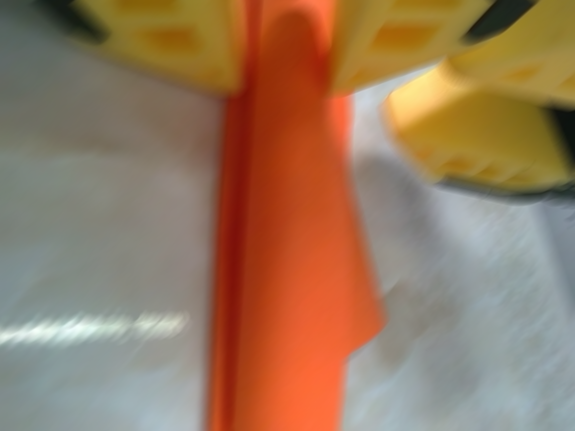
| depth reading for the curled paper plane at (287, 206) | 75 mm |
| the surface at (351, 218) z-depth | 115 mm |
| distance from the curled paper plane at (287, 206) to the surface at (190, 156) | 24 mm |
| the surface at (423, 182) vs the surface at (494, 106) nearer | The surface at (494, 106) |
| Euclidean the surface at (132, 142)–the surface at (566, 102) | 99 mm |
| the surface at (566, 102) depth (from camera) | 84 mm |
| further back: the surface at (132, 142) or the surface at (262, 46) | The surface at (262, 46) |
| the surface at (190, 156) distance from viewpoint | 78 mm |
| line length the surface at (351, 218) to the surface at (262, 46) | 58 mm |
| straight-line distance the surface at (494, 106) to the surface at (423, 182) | 82 mm |
